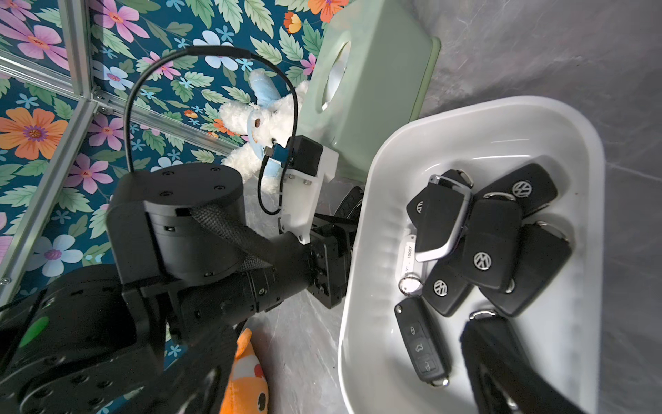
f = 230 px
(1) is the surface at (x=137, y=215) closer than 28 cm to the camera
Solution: yes
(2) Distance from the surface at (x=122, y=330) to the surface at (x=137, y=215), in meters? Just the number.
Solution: 0.070
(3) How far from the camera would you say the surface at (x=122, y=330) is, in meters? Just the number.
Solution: 0.134
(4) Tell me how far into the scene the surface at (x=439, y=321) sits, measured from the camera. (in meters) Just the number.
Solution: 0.216
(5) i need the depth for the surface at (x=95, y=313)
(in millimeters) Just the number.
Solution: 132
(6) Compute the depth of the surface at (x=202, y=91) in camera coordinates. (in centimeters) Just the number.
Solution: 58.5
